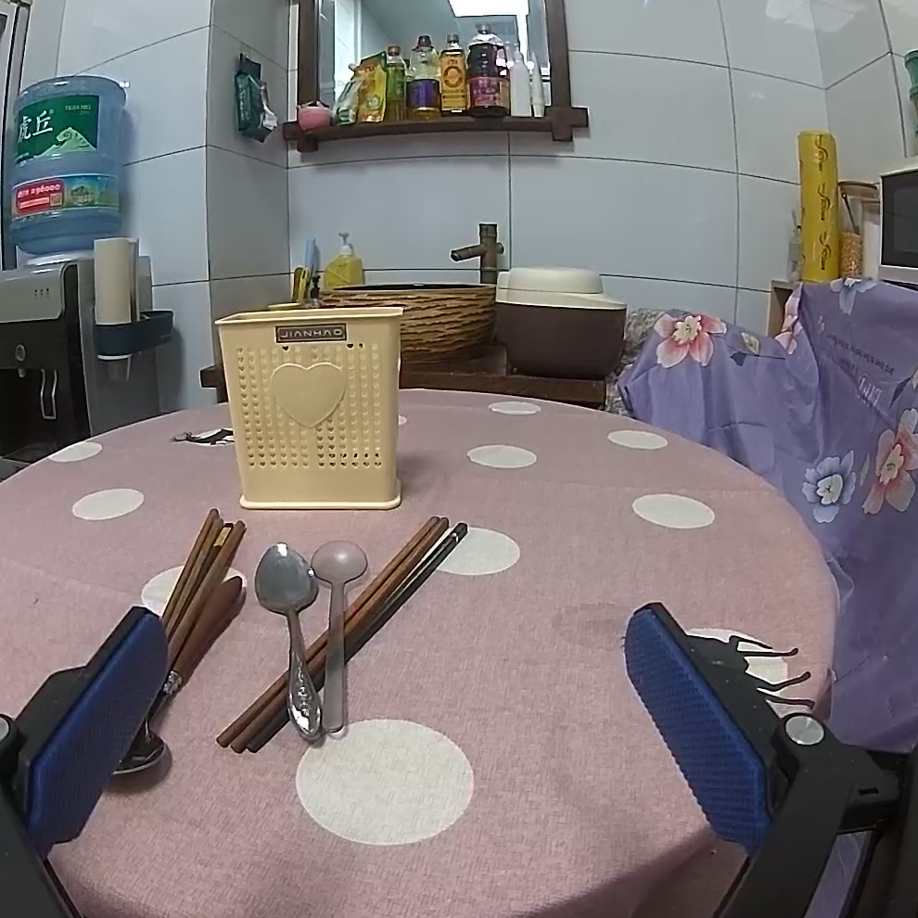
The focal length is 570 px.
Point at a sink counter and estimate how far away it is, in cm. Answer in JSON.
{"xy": [422, 332], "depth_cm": 103.8}
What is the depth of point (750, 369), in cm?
83.3
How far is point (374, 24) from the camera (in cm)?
122.7
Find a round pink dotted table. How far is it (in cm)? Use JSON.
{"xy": [487, 860], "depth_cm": 16.0}
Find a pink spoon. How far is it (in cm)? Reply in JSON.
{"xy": [337, 610], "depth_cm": 30.8}
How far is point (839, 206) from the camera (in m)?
0.893
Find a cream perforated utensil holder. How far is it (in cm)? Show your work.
Position in the image: (315, 411)
Opposite edges: (308, 310), (308, 508)
Apparent size = 508 - 310 = 198 px
Physical size ≈ 15.8 cm
Depth = focal length · physical size / apparent size = 570 · 15.8 / 198 = 45.5 cm
